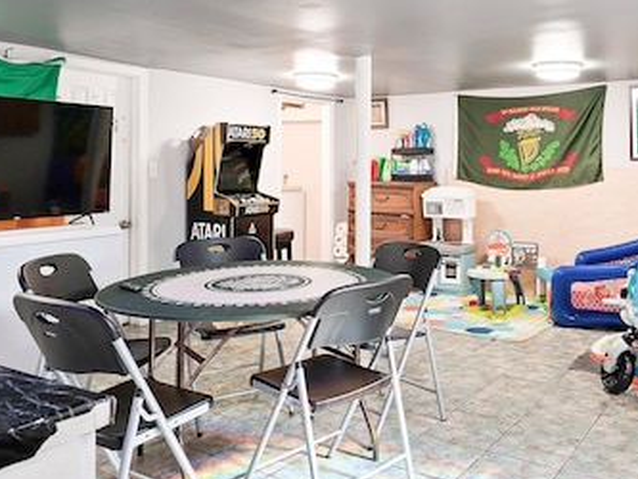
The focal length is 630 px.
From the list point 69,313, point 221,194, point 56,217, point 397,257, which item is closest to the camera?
point 69,313

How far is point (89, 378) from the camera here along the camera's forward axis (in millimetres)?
3478

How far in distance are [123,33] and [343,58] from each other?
1.61 meters

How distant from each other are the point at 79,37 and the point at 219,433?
9.38 ft

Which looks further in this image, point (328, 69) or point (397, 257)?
point (328, 69)

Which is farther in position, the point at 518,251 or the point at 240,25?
the point at 518,251

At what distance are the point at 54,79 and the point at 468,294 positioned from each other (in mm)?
4178

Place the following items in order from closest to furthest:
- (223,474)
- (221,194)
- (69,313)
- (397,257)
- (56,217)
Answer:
1. (69,313)
2. (223,474)
3. (397,257)
4. (56,217)
5. (221,194)

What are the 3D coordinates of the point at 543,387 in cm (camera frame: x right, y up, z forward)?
(136, -90, 374)

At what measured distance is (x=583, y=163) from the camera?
6114 mm

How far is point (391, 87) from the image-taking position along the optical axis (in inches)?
262

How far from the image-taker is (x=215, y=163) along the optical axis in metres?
5.64

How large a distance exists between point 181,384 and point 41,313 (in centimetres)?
78

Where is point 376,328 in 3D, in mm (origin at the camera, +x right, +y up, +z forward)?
(228, -340, 2450)

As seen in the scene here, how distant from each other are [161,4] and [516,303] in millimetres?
4126

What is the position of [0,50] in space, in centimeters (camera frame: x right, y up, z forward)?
(-222, 135, 479)

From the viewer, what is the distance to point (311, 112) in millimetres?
7904

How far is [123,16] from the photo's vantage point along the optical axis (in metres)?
3.83

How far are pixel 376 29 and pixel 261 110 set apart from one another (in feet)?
9.60

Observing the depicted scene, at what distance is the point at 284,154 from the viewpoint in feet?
26.9

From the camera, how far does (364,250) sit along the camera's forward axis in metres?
4.84

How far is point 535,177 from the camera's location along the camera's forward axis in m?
6.40

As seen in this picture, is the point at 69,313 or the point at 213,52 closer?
the point at 69,313
